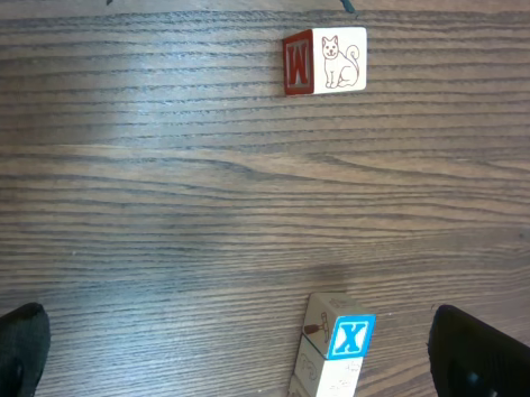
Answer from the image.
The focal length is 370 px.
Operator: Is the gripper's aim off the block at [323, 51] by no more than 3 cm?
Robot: Nope
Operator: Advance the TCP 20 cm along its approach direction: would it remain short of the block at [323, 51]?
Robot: Nope
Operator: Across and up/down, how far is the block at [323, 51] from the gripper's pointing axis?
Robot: 4.2 cm to the right, then 5.8 cm up
